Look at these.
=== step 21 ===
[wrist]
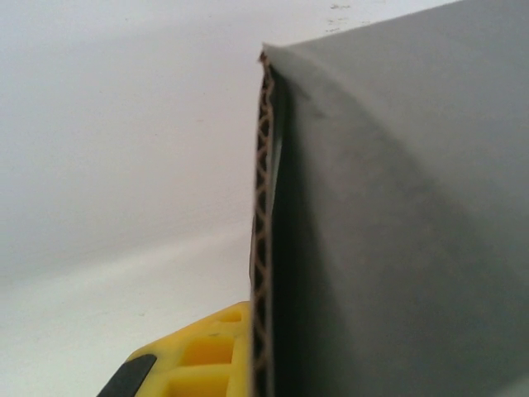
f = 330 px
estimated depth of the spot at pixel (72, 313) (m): 0.194
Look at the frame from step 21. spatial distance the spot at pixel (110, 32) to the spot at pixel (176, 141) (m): 0.105
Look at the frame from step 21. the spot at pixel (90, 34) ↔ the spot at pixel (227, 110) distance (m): 0.121
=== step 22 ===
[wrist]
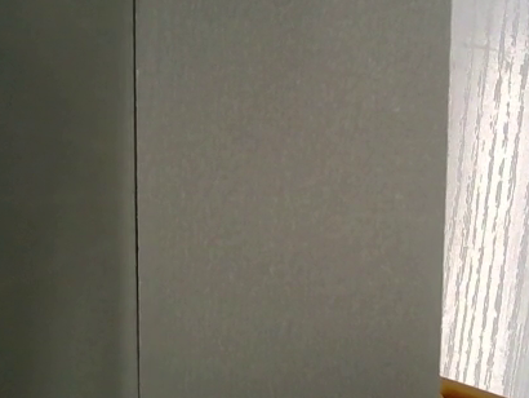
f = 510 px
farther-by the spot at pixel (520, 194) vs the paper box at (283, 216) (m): 0.116
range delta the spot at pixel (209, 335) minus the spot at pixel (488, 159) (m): -0.116
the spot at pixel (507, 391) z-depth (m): 0.171
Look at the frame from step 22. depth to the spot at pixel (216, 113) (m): 0.051
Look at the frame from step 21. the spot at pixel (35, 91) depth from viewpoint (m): 0.227
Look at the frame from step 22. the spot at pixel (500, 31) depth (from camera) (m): 0.168
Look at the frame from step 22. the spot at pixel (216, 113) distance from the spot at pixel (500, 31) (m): 0.152
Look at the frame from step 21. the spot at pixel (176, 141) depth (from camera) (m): 0.239
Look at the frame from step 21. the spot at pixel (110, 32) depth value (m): 0.253
